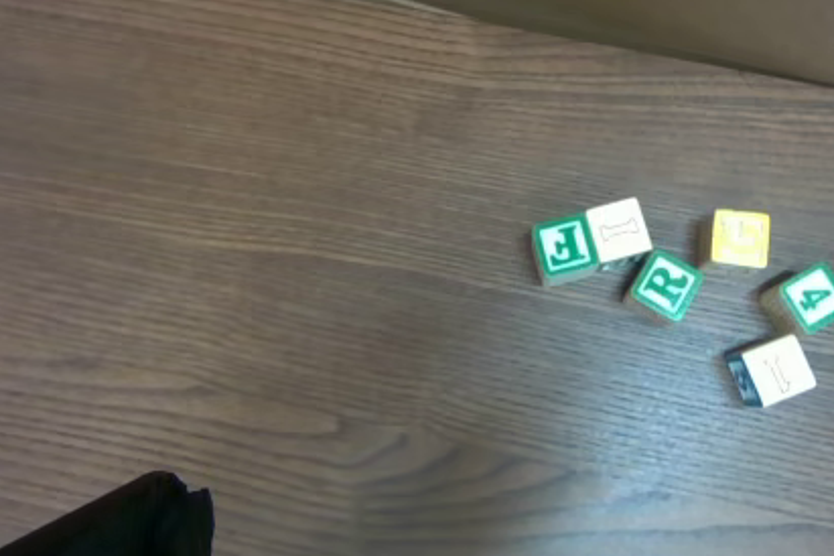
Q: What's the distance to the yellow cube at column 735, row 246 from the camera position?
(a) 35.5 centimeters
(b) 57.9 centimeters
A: (a)
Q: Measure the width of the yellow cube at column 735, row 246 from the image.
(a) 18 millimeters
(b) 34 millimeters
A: (b)
